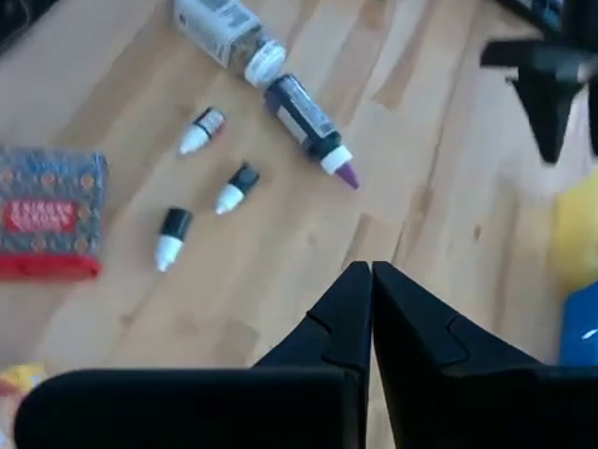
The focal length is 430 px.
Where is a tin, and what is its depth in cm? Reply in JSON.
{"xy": [35, 213], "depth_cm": 26.6}
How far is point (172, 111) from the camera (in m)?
0.366
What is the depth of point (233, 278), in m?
0.339
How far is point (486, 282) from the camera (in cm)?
43.1
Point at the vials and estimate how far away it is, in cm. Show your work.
Pixel: (237, 187)
Edges: (216, 212), (254, 169)
Apparent size = sqrt((254 - 216)**2 + (212 - 169)**2) = 57 px
Physical size ~ 4.8 cm
Distance = focal length * physical size / apparent size = 430 * 4.8 / 57 = 36.2 cm
